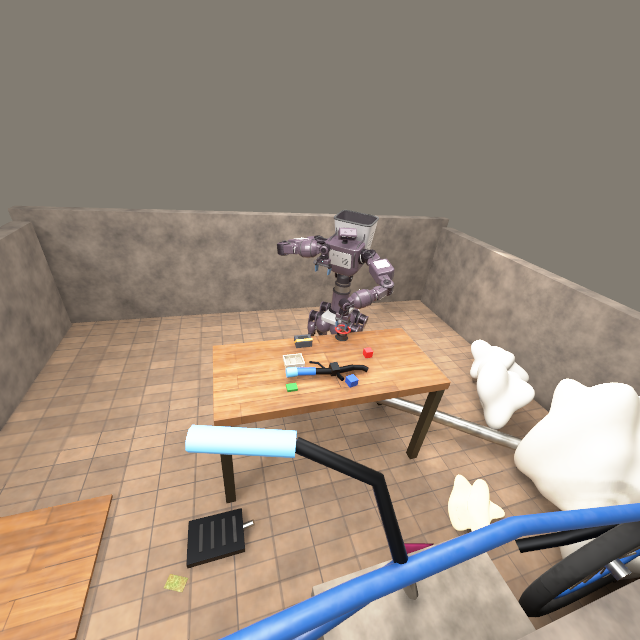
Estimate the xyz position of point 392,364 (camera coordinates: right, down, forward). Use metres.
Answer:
(0.473, 0.290, 2.003)

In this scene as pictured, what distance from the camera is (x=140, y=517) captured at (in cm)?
180.9

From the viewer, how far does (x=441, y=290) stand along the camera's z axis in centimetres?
414.4

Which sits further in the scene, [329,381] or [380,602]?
[329,381]

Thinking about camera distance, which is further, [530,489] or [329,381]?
[530,489]

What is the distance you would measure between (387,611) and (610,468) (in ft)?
5.167

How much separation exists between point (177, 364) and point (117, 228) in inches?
57.33

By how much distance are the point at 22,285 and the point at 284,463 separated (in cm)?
261.2

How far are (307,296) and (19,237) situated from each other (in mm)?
2797

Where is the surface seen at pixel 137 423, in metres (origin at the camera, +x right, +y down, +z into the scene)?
(-1.398, 0.793, 2.351)

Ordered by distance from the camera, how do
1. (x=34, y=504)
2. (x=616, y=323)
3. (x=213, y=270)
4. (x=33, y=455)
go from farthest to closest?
(x=213, y=270)
(x=616, y=323)
(x=33, y=455)
(x=34, y=504)

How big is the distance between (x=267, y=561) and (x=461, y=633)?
103.6 cm

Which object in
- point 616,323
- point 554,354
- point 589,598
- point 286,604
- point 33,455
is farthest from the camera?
point 554,354

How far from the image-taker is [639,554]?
1.502 metres

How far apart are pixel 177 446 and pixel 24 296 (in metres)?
1.860

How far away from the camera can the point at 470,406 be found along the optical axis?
9.297 ft

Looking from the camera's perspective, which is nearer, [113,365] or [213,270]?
[113,365]

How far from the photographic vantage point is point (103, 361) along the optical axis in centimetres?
289.0

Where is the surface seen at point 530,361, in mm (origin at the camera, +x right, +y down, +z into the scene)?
(2056, 405, 2998)

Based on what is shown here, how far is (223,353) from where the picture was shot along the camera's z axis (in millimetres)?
1940

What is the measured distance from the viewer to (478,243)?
3.523 meters

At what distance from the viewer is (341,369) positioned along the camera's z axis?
1842 mm

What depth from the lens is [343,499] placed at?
200.7 centimetres
